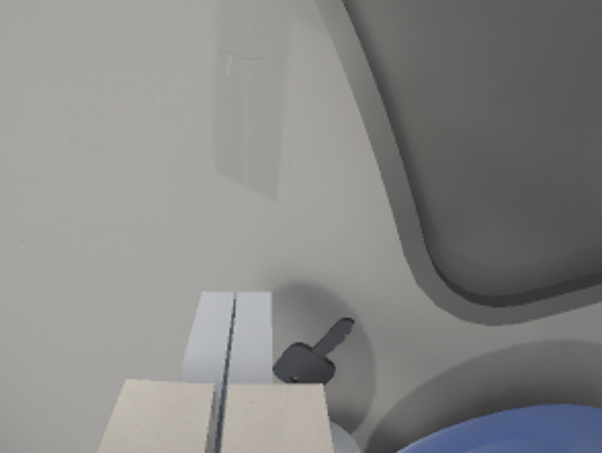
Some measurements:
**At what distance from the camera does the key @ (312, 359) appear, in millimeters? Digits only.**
158

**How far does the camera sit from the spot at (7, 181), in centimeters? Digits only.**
17.3

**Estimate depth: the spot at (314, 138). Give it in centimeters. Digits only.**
13.0

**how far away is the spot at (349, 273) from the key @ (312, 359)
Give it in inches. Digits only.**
1.7

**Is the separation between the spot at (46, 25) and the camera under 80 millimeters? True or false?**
False.

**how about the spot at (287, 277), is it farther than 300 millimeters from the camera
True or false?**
False.

